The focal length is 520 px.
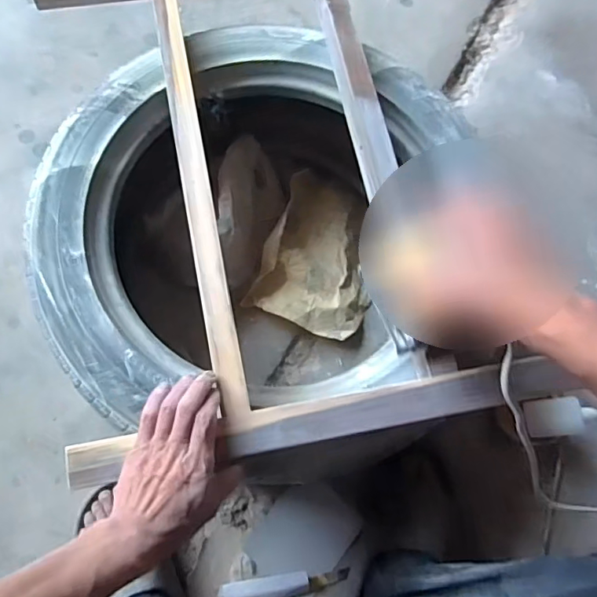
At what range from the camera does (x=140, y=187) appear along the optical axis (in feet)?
2.53

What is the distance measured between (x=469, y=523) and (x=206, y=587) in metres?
0.37

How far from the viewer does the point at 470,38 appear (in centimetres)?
104.1

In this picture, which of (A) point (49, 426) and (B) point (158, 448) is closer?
(B) point (158, 448)

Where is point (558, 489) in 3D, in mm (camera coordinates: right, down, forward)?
(374, 277, 777)

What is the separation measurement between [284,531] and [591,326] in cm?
51.5

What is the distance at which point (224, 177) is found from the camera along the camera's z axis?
760 mm

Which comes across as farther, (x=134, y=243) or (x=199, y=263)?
(x=134, y=243)

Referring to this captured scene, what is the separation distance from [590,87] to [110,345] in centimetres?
97.7

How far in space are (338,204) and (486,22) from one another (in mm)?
531

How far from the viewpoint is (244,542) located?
27.97 inches

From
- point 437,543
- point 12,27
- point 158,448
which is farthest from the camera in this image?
point 12,27

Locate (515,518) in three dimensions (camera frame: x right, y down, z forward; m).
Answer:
(0.311, 0.319, 0.771)

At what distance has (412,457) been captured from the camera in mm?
713

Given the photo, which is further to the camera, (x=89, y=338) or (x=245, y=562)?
(x=245, y=562)

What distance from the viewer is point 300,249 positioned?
2.699ft

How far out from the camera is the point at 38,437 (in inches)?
28.14

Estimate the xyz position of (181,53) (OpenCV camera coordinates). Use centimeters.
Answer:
(-14.4, -30.0, 63.7)

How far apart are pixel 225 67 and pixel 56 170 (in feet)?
0.85

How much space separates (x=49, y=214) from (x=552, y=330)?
0.53 m

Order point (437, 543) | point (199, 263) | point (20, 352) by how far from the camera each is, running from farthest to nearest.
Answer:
point (20, 352)
point (437, 543)
point (199, 263)

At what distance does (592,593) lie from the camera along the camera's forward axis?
0.49 meters

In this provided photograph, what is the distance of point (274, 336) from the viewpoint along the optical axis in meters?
0.80
